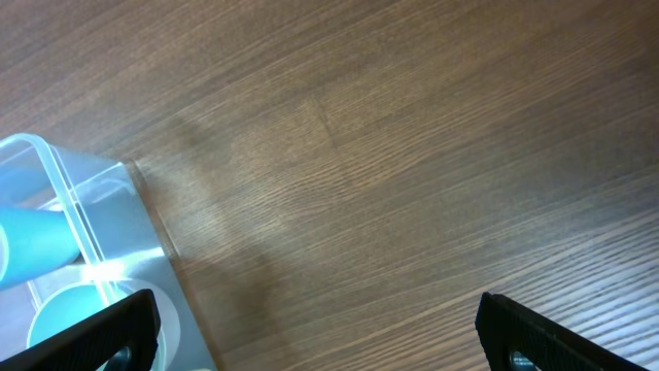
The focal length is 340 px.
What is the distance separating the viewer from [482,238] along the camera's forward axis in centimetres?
28.9

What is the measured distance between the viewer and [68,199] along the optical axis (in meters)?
0.238

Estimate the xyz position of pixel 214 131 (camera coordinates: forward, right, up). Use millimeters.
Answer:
(325, -109, 51)

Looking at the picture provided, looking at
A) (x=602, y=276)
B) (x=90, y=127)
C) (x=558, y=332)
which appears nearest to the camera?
(x=558, y=332)

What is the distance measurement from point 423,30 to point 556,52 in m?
0.114

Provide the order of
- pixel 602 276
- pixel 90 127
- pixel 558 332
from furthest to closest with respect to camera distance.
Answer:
pixel 90 127, pixel 602 276, pixel 558 332

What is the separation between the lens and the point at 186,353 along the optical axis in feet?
1.007

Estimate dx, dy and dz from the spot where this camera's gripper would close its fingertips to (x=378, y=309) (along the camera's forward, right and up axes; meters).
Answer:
(0.205, 0.047, -0.078)

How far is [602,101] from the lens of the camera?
279mm

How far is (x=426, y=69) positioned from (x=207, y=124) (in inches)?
8.39

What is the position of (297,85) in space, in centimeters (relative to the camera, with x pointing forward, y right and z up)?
(31.5, -2.8, 9.3)

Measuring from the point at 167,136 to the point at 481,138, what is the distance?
0.297 meters

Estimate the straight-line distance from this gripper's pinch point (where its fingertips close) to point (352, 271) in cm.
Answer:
21.5

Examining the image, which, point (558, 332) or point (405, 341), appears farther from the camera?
point (405, 341)

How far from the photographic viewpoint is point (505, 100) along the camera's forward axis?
29.0cm

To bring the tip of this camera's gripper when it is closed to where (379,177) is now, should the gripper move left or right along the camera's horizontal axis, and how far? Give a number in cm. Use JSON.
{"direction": "right", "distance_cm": 4.8}

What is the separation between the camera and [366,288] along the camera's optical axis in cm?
30.1

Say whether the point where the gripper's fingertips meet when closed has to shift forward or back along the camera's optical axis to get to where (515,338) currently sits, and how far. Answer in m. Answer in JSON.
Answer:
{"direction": "back", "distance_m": 0.017}

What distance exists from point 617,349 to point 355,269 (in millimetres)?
222

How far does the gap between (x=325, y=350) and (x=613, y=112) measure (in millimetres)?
323

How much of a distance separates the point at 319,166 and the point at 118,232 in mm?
180

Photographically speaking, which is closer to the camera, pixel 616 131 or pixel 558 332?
pixel 558 332

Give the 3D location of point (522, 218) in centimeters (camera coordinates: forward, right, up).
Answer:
(28.5, 16.8, -3.0)

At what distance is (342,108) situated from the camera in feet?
1.013

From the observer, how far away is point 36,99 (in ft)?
1.161

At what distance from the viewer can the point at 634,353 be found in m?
0.270
